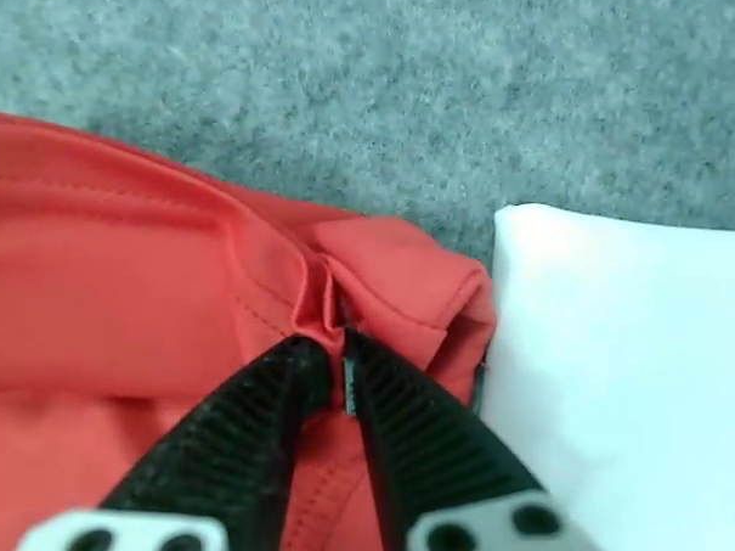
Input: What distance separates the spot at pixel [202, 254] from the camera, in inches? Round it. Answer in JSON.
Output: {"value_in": 5}
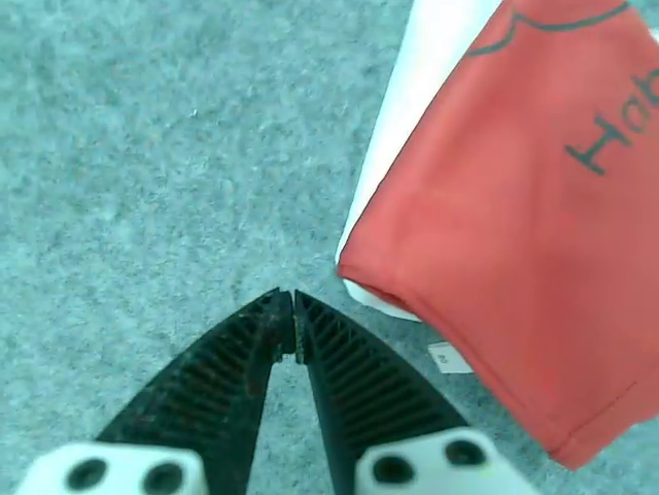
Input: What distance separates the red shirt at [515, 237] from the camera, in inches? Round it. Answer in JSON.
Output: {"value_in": 7}
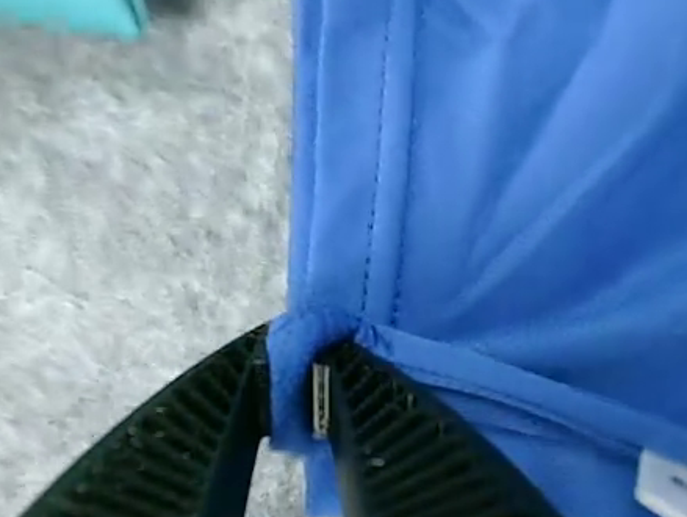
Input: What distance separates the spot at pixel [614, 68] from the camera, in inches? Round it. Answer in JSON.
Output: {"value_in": 5}
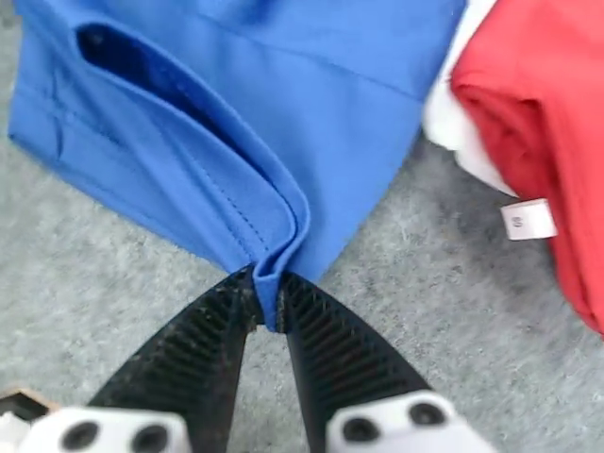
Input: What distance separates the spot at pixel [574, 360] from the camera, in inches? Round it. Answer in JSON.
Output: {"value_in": 9}
